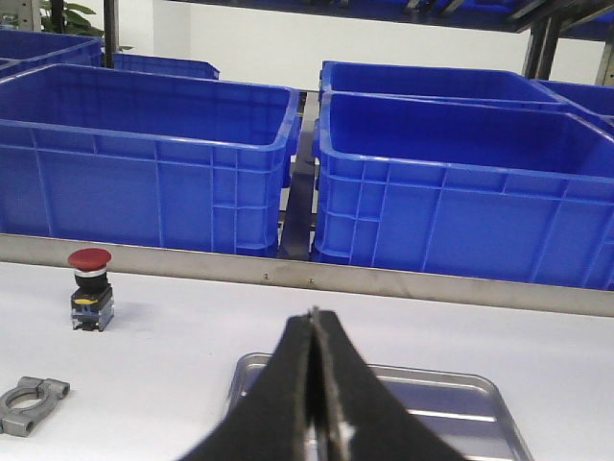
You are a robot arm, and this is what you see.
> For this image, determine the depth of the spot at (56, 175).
56.1 cm
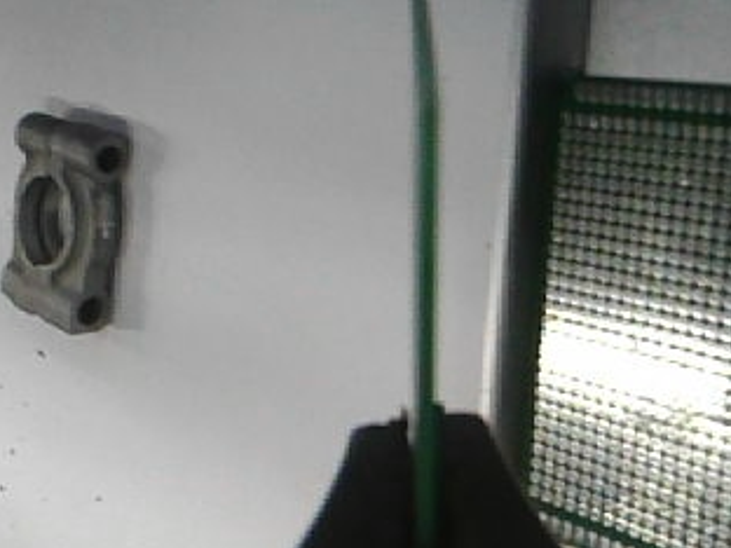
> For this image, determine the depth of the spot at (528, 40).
18.8 cm
